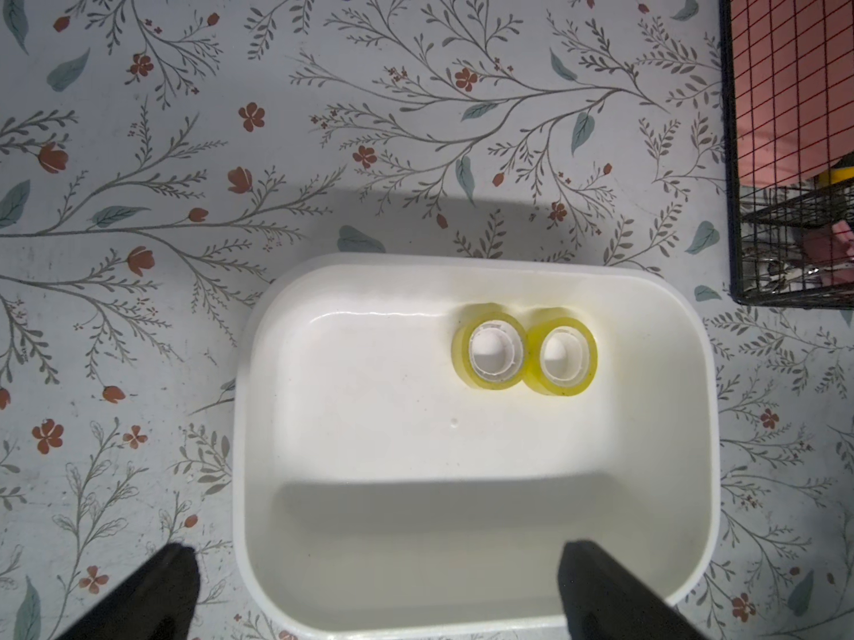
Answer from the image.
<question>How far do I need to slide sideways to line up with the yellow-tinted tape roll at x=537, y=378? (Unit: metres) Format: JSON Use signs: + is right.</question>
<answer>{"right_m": 0.103}</answer>
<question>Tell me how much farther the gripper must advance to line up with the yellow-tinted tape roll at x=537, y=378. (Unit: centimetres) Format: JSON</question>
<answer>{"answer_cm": 14.5}</answer>
